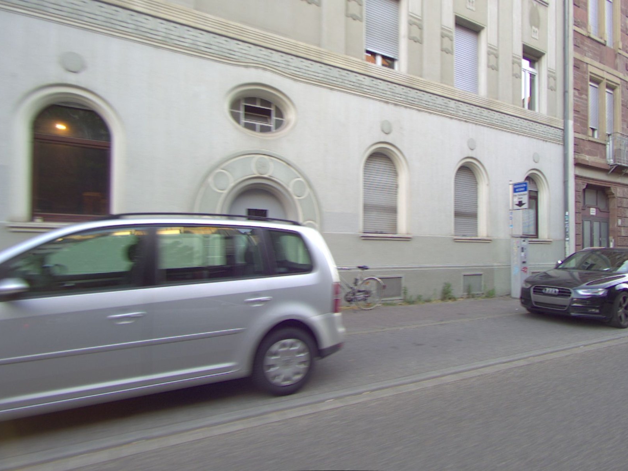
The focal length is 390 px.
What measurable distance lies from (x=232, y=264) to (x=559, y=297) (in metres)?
6.08

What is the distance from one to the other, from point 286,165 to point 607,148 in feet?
43.5

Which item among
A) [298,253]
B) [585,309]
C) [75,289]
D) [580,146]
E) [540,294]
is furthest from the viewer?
[580,146]

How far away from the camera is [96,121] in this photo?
6.85m

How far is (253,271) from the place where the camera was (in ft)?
11.8

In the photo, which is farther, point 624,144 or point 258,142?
point 624,144

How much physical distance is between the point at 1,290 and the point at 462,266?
9.67 metres

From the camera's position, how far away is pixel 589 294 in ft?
21.3

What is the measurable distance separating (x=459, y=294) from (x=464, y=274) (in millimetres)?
597

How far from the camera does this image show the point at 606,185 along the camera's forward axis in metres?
13.6

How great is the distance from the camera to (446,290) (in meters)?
9.78

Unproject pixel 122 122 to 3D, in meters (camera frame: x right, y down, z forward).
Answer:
(-3.19, -1.82, 6.73)

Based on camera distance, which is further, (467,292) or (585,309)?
(467,292)

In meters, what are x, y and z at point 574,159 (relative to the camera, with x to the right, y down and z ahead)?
(8.75, -2.45, 12.46)

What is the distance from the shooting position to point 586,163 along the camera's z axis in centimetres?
1293

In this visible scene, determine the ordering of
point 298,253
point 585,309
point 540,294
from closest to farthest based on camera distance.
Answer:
point 298,253, point 585,309, point 540,294

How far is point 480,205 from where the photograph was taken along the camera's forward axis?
35.5ft

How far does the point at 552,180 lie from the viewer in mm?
12181

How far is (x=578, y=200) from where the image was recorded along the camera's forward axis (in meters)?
13.1

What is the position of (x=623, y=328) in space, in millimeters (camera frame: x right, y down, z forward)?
(5275, 1521, 6240)

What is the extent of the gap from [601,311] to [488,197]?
493 cm

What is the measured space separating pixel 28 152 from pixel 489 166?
1053cm

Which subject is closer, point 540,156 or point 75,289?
point 75,289
